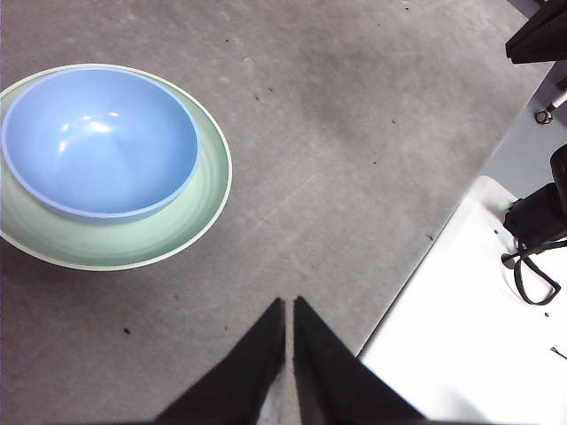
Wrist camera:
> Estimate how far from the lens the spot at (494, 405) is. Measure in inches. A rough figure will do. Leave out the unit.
15
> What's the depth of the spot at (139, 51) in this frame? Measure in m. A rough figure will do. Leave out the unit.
0.42
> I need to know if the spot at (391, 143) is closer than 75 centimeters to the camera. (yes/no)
Yes.
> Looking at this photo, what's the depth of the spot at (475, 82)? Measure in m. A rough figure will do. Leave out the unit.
0.63
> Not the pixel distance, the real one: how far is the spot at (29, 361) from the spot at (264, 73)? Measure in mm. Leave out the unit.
362
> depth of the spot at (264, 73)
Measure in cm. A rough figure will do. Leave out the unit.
47
